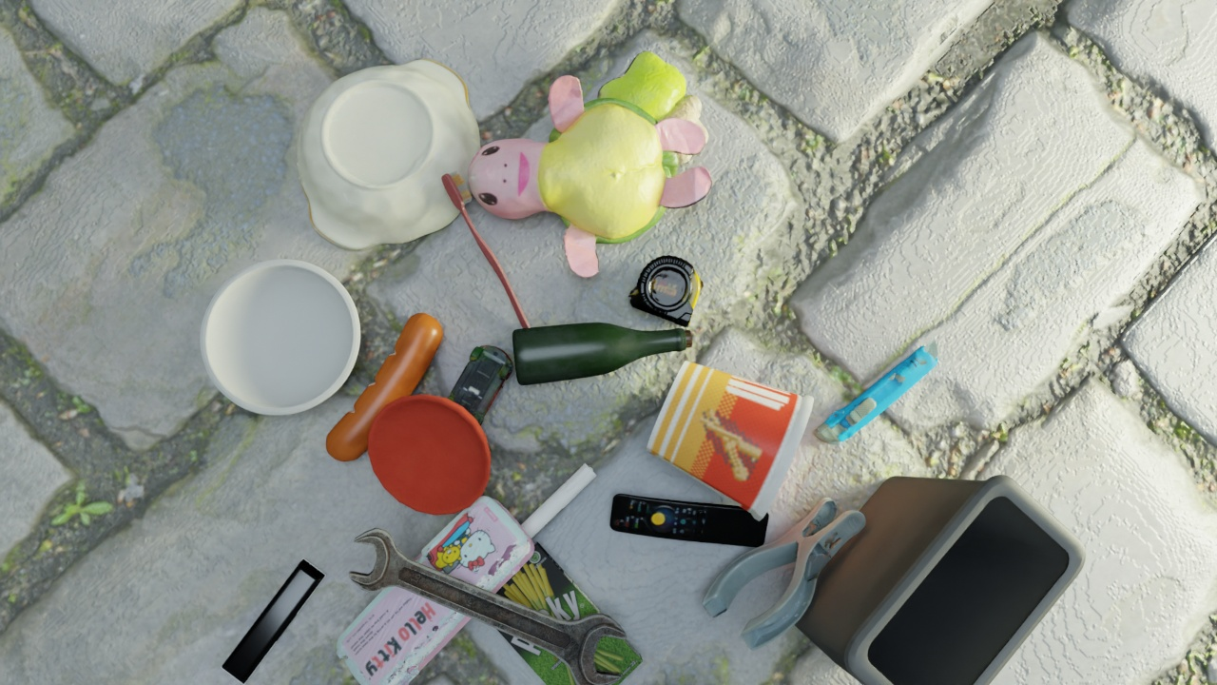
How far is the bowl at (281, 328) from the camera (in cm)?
84.4
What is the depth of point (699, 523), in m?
0.837
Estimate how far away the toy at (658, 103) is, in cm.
88.7
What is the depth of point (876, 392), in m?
0.869
